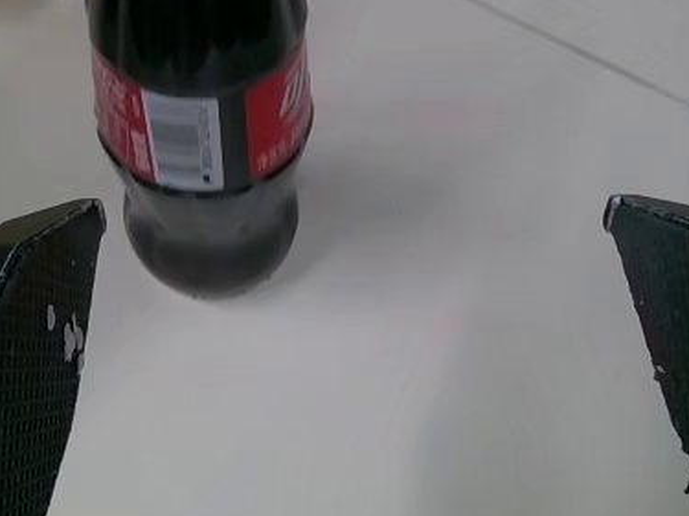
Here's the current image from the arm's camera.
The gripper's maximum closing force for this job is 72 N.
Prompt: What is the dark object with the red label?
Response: A bottle of cola

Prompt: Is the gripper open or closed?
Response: The gripper is open.

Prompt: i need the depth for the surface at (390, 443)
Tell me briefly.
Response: Somewhere near 23.7 cm.

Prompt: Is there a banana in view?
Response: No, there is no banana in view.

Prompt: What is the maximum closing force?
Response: The maximum closing force is 72 N.

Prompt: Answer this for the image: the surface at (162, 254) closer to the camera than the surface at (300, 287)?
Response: Yep.

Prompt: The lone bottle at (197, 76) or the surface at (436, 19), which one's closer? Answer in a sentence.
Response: The closer one is the lone bottle at (197, 76).

